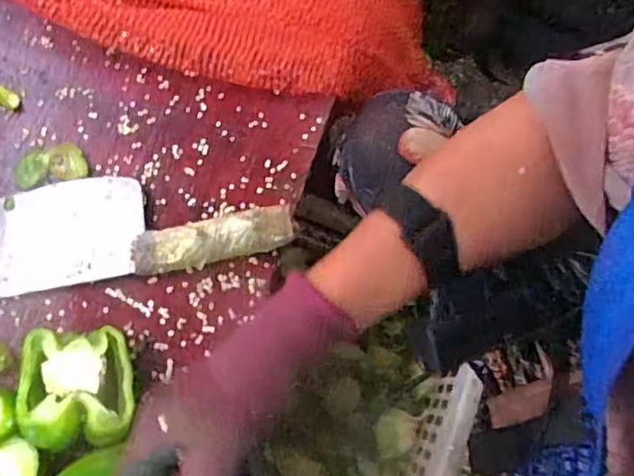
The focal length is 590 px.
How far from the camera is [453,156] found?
1.138 ft

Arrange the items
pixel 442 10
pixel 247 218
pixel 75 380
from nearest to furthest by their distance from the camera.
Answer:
1. pixel 75 380
2. pixel 247 218
3. pixel 442 10

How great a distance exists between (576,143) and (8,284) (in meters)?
0.423

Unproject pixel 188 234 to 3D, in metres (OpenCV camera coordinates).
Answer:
(-0.102, -0.003, 0.462)

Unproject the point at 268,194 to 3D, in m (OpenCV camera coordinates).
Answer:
(-0.042, -0.037, 0.500)

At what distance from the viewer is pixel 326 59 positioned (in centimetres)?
51.9

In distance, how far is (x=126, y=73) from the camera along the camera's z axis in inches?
20.79

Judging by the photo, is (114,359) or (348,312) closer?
(348,312)

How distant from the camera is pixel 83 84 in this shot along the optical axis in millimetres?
524

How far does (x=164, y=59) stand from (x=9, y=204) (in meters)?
0.183

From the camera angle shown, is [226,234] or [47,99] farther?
[47,99]

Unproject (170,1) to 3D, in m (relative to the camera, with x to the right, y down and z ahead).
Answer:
(-0.135, -0.218, 0.527)

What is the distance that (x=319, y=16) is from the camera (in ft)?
1.702

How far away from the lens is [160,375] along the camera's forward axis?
17.89 inches

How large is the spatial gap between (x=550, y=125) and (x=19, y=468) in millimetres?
400

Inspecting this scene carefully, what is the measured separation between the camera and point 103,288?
47.3 centimetres

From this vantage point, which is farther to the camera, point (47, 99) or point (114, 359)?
point (47, 99)

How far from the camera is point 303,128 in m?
0.516

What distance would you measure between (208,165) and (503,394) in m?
0.296

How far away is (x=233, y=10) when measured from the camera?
51.3 cm

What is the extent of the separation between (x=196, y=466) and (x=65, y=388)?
15.4cm

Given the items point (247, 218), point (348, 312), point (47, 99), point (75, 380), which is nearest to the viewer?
point (348, 312)
